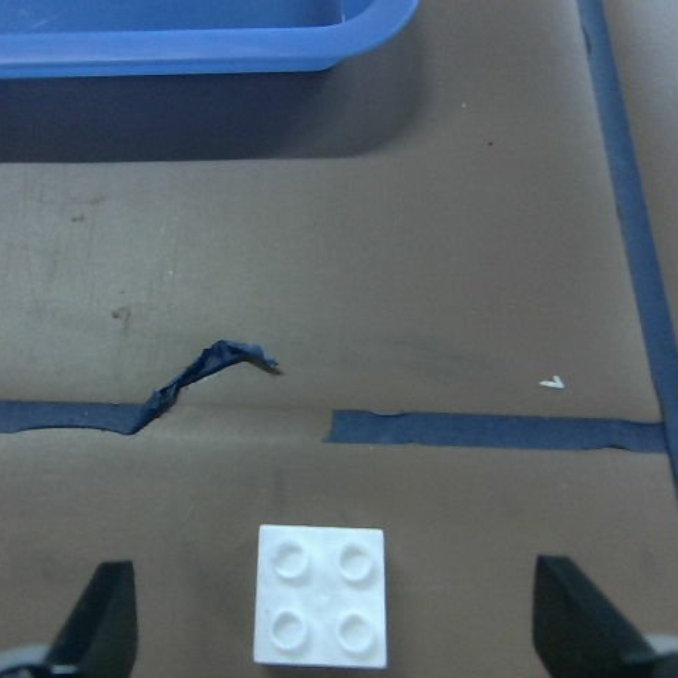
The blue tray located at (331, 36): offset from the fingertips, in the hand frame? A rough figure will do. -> Should be 0 cm right, 15 cm up and 7 cm forward.
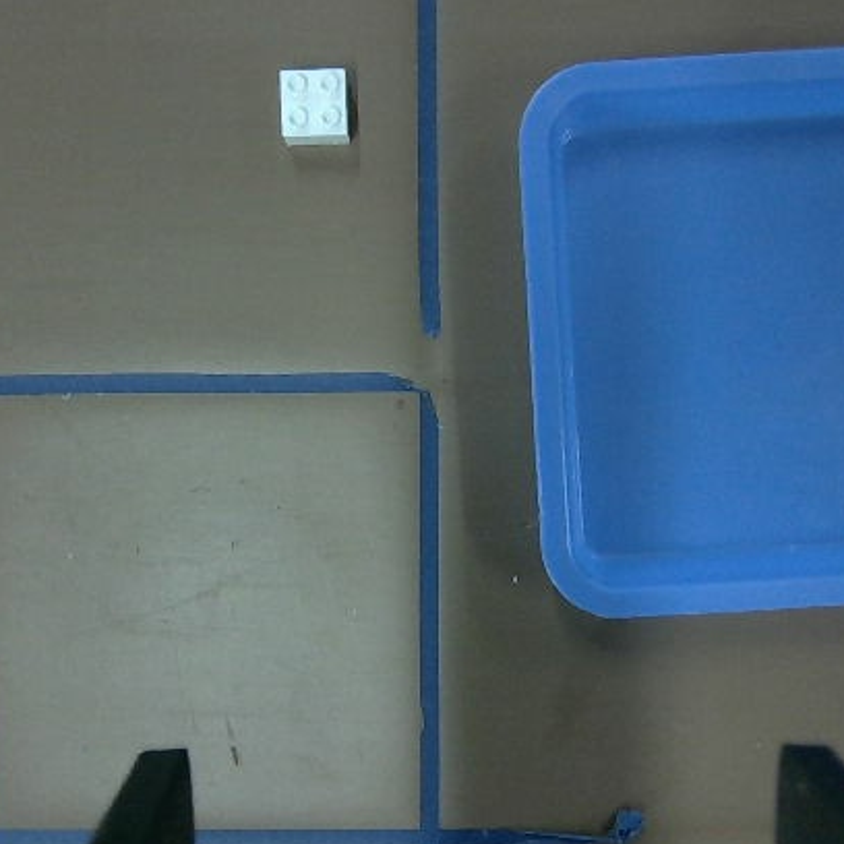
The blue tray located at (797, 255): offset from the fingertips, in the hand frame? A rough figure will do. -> Should be 18 cm right, 10 cm up and 34 cm forward.
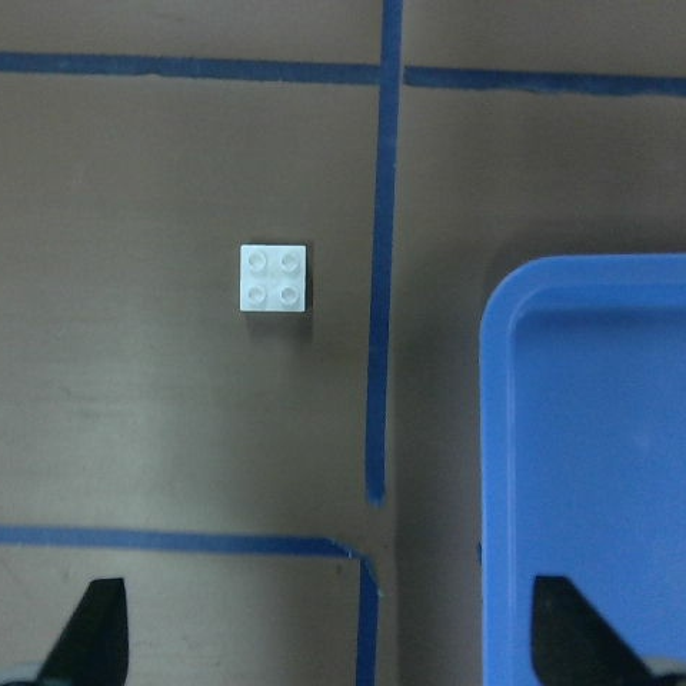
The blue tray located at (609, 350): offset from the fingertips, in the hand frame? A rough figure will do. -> Should be 16 cm right, 3 cm up and 19 cm forward.
